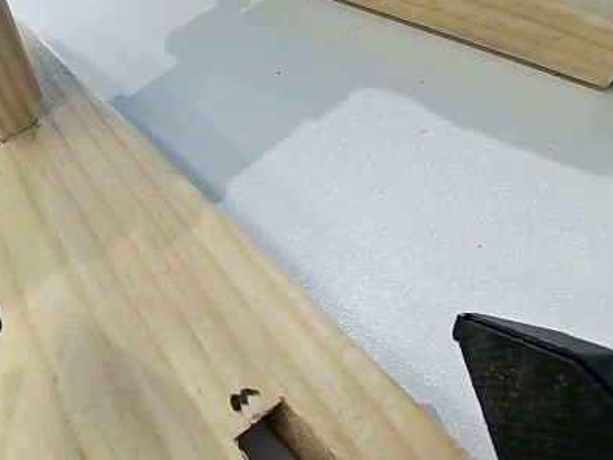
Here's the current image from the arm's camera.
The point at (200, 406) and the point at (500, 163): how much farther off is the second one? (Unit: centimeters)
Approximately 5.6 centimeters.

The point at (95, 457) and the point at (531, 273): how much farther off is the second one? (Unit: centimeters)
Approximately 4.4 centimeters.

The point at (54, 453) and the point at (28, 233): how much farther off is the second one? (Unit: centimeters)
Approximately 3.4 centimeters.

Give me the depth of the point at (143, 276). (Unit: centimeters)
Depth: 11.6 centimeters.

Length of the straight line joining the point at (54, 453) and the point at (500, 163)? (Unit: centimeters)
Roughly 14.3 centimeters.

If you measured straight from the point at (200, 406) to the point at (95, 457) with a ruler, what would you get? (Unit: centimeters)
Around 2.5 centimeters.

